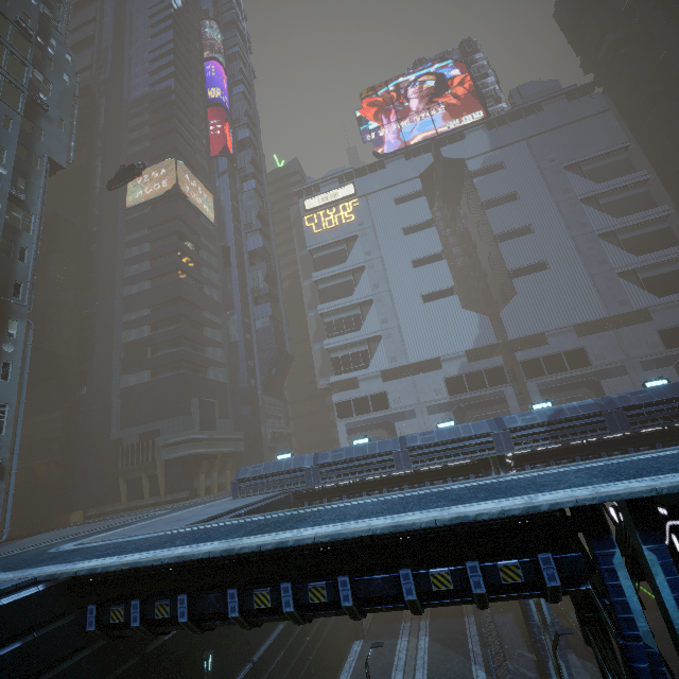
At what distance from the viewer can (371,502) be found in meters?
10.3

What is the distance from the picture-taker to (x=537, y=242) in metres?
48.0

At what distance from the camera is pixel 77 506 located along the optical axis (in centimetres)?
3331

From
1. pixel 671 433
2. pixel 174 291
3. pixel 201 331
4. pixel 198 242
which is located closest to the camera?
pixel 671 433

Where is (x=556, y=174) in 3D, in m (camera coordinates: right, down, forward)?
(31.91, -24.27, 49.94)

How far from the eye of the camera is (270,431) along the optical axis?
45.8 meters

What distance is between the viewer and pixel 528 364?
44406 mm

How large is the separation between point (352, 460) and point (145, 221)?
43560 mm

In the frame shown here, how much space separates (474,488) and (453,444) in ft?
39.5

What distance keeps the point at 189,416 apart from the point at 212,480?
7.60 metres

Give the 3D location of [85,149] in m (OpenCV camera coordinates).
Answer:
(-37.28, -27.94, 49.81)

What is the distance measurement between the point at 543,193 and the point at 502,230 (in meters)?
8.05

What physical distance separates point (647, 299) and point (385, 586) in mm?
52617

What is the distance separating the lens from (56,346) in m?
36.9

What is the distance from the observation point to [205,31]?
220ft

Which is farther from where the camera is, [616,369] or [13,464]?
[616,369]

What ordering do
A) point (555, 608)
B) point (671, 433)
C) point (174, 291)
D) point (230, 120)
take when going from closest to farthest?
point (671, 433)
point (555, 608)
point (174, 291)
point (230, 120)

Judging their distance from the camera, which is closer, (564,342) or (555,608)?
(555,608)

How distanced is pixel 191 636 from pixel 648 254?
194ft

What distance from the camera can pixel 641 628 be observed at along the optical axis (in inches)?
230

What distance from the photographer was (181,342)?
40062mm

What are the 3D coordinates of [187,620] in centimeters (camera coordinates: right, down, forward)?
(-352, 649, 785)
